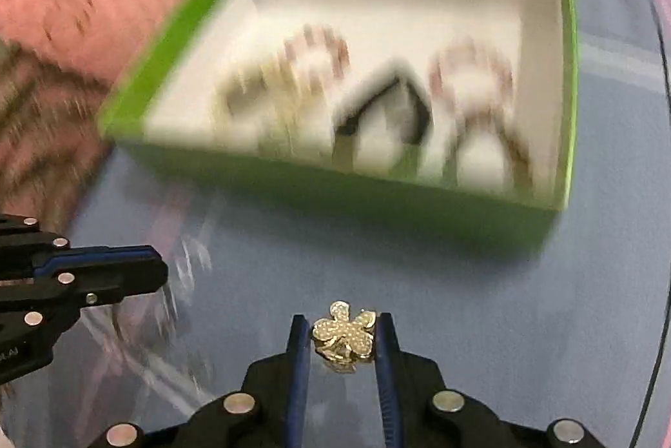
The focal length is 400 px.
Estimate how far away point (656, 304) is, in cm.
16.0
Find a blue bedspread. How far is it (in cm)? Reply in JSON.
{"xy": [576, 322], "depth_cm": 17.2}
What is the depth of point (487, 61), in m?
0.236
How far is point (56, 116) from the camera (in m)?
0.281
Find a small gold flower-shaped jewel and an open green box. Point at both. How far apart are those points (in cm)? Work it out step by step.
Small gold flower-shaped jewel: at (344, 339), depth: about 12.1 cm
Open green box: at (339, 199), depth: about 20.8 cm
Gap in the image plane: about 5.0 cm
Depth gap = 20.8 - 12.1 = 8.7 cm
Straight-line distance = sqrt(gap in the image plane^2 + depth gap^2) = sqrt(5.0^2 + 8.7^2) = 10.0 cm
